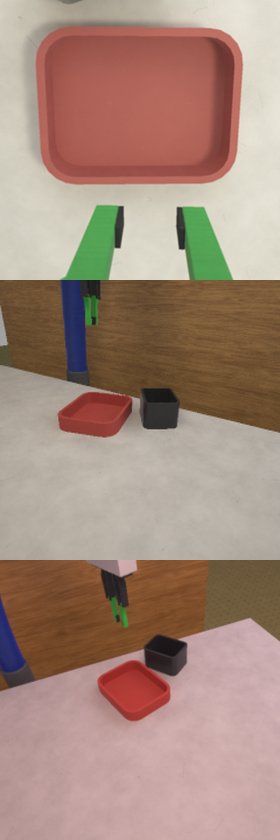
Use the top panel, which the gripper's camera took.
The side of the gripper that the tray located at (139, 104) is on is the left.
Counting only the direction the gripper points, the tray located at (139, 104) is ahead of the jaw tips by 0.223 m.
